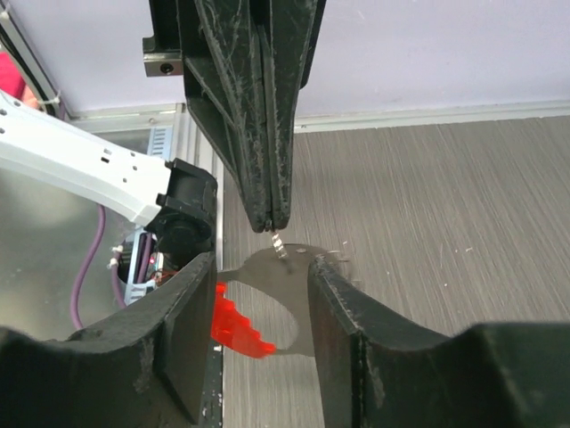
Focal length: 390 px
Are the camera and the spot at (34, 89) separated by more than 90 cm? Answer yes or no. Answer: No
the spot at (379, 242) vs the spot at (186, 176), which is further away Answer: spot at (379, 242)
Depth to the spot at (93, 296), please. [centimeters] Answer: 49.0
